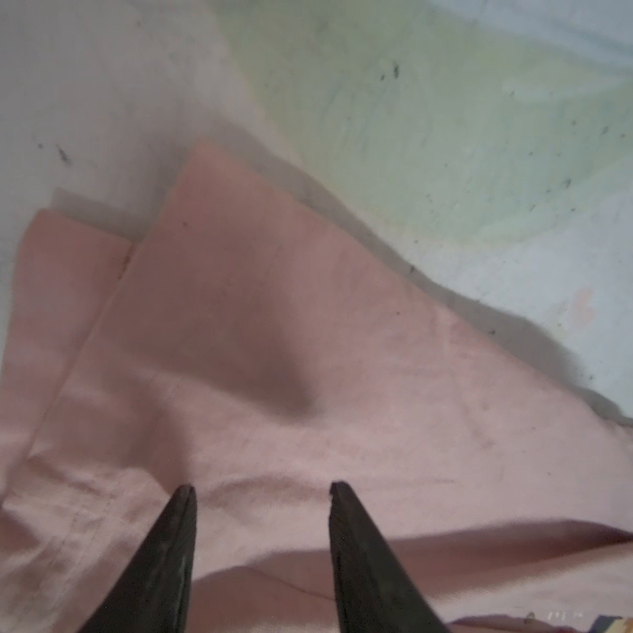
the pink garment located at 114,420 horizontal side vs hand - left
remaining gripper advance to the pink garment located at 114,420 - 1.5 centimetres
